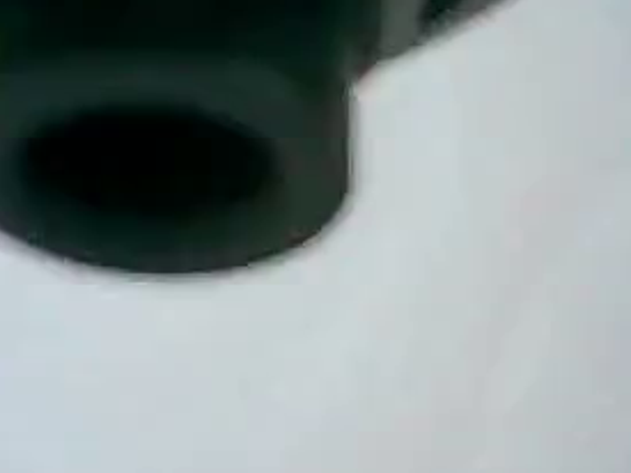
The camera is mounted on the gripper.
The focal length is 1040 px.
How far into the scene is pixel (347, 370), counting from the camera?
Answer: Approx. 9.6 inches
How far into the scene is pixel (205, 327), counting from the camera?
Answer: Approx. 9.6 inches
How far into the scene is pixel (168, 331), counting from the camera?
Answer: Approx. 9.6 inches
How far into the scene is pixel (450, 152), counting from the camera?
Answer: Approx. 9.6 inches
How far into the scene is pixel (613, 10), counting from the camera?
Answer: Approx. 9.6 inches
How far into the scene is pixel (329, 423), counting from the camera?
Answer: Approx. 9.6 inches
